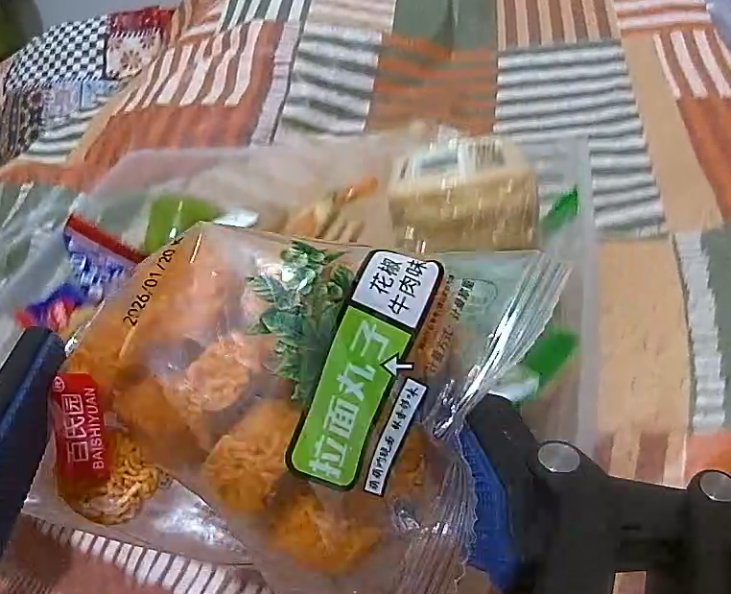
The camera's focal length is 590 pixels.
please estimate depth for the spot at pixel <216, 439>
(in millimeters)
103 mm
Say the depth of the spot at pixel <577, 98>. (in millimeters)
452 mm
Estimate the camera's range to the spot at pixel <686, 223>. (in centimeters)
29.3 cm
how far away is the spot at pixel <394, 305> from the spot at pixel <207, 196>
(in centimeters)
23.3 cm
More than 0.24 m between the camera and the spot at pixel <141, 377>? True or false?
false
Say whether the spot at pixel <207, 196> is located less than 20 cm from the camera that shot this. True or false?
false
